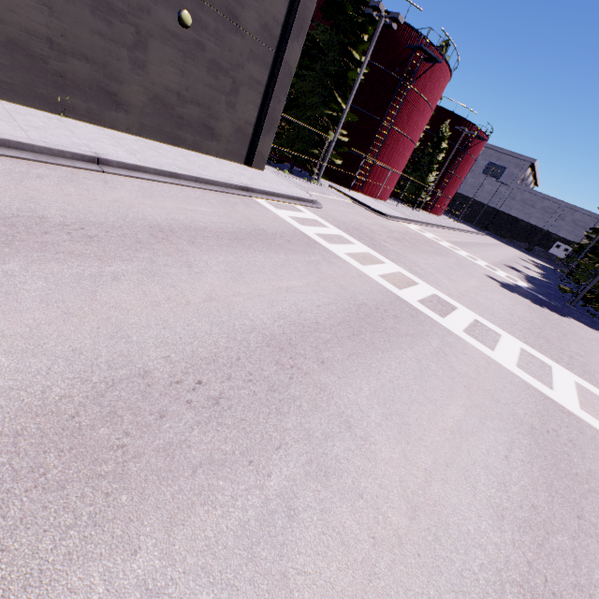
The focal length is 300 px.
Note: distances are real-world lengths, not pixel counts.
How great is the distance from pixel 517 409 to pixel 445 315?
334 cm

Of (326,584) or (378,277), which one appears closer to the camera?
(326,584)

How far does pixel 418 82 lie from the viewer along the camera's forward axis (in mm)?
25125

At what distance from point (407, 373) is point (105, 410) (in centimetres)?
436

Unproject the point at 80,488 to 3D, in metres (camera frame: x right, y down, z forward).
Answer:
(-1.58, 1.36, 2.16)

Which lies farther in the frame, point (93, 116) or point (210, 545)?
point (93, 116)

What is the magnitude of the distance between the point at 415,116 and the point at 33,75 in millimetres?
27770

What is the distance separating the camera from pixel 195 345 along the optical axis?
149 inches

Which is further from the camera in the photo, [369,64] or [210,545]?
[369,64]

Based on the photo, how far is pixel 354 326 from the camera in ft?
19.2

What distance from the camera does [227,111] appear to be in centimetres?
1340

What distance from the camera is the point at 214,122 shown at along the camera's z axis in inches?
522

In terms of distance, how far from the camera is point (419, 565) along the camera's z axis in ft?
8.53

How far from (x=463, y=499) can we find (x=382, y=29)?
29.8 meters

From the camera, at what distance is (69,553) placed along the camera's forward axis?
187cm

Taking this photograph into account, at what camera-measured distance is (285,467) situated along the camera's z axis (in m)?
2.89

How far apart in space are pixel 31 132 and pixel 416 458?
1067cm

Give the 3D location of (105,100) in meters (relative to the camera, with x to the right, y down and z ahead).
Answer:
(-6.65, -6.81, 10.26)

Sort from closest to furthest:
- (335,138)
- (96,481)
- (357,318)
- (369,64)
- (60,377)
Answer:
(96,481) → (60,377) → (357,318) → (335,138) → (369,64)

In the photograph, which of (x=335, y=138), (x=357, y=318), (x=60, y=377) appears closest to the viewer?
(x=60, y=377)

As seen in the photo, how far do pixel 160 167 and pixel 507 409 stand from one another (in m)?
10.6

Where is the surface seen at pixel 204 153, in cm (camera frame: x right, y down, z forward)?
(-436, -672, 1374)

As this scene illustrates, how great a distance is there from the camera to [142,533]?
2.08 m
